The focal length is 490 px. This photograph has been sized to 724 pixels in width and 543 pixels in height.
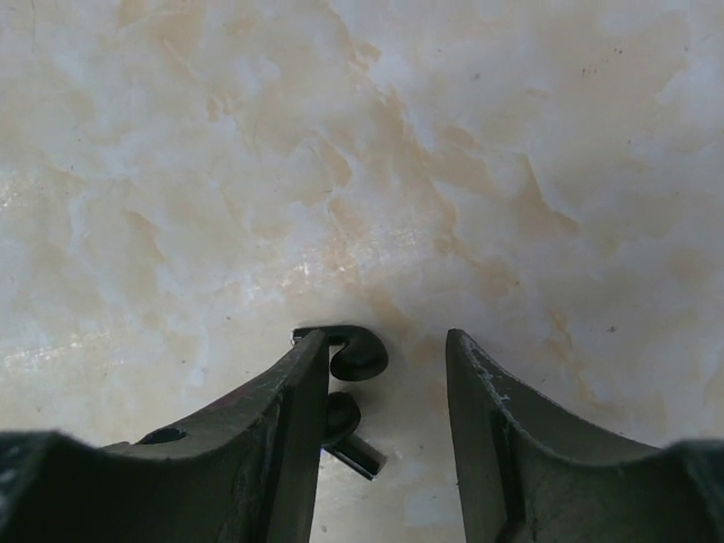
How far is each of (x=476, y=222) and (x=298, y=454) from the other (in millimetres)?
87

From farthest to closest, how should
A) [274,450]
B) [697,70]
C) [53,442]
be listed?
[697,70] → [274,450] → [53,442]

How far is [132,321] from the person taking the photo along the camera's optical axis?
0.568ft

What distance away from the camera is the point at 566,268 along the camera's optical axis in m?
0.142

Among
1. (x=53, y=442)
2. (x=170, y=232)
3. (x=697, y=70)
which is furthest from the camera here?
(x=170, y=232)

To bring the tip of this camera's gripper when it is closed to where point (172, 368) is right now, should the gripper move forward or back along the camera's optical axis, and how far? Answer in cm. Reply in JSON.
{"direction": "forward", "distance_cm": 2.2}

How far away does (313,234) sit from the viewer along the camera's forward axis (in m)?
0.158

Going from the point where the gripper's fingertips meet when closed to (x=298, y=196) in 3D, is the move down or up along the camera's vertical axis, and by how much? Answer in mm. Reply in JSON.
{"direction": "up", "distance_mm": 45}

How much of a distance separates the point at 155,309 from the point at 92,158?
56mm

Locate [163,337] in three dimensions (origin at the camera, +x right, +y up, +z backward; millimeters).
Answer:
(-67, -22, -171)

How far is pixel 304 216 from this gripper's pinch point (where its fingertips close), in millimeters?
48

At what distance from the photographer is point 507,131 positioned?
0.471 feet

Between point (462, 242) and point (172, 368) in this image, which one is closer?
point (462, 242)

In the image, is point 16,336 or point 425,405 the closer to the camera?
point 425,405

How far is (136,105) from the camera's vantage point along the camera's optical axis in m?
0.169

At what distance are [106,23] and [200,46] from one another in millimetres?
35

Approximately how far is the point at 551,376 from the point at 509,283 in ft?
0.102

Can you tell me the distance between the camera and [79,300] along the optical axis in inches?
6.97

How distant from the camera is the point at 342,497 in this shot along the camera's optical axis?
161 millimetres

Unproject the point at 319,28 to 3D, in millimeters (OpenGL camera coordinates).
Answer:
(-13, 76, -154)

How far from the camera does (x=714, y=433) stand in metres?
0.135

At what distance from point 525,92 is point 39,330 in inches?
7.21

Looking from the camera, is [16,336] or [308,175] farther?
[16,336]

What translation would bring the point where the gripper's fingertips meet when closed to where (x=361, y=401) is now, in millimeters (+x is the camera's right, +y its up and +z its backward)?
(-8, -20, -9)

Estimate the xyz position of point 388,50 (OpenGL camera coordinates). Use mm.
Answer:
(8, 68, -150)

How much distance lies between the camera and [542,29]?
0.140 metres
